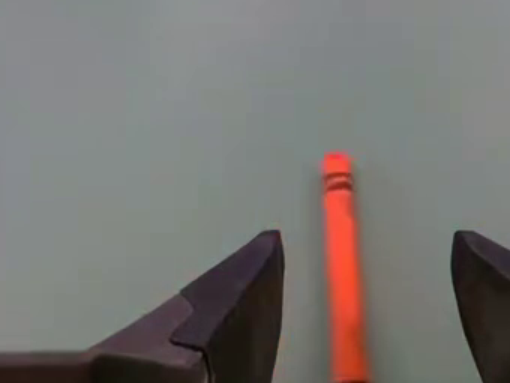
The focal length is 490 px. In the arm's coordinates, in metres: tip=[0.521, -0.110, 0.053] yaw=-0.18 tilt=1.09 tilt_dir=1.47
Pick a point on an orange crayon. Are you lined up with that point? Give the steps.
Orange crayon: pixel (350, 272)
Going straight down, the gripper lands at: (380, 331)
Error right in the picture ≈ -0.006 m
Error up in the picture ≈ 0.012 m
Picture right, in the arm's axes = (cos(yaw), sin(yaw)) = (cos(-0.18), sin(-0.18)) = (0.984, -0.179)
Picture up, in the arm's axes = (-sin(yaw), cos(yaw)) = (0.179, 0.984)
Move = error right * picture right + error up * picture up = -0.006 * (0.984, -0.179) + 0.012 * (0.179, 0.984) = (-0.004, 0.013) m
New position = tip + move = (0.521, -0.110) + (-0.004, 0.013) = (0.517, -0.097) m
Length of the move = sqrt((-0.004)^2 + 0.013^2) = 0.014 m
Lined up (within 0.02 m)? 0.014 < 0.02, so yes
